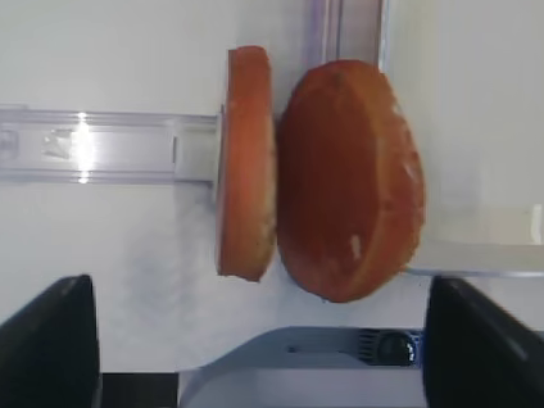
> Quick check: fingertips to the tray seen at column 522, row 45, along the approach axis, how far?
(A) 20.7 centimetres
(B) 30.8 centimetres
(A)
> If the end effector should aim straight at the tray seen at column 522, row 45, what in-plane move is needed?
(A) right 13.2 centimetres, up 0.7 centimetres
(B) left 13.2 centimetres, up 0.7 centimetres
(A)
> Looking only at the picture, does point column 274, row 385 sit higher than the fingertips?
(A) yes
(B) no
(B)
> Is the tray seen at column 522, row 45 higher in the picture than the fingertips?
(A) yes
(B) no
(A)
